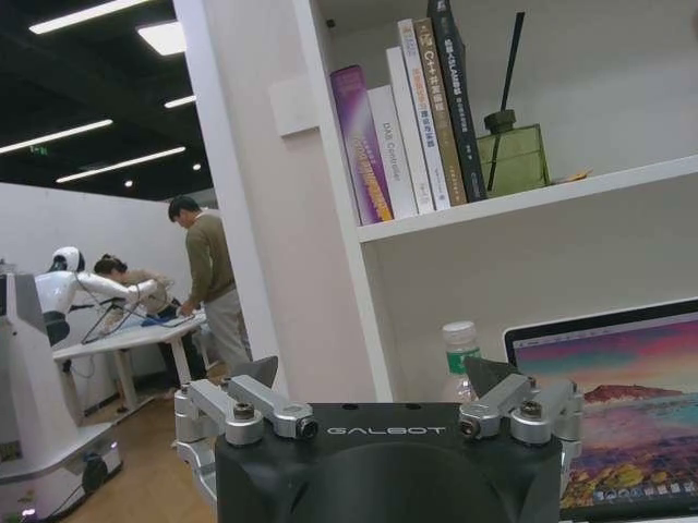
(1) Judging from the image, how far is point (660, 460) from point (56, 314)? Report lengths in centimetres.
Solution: 291.4 cm
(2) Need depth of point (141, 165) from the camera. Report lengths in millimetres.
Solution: 6045 mm
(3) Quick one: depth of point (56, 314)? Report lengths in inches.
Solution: 98.4 in
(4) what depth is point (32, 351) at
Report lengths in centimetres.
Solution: 221.3 cm
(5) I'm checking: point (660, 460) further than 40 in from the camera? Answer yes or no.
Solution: No
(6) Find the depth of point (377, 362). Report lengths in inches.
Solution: 20.1 in
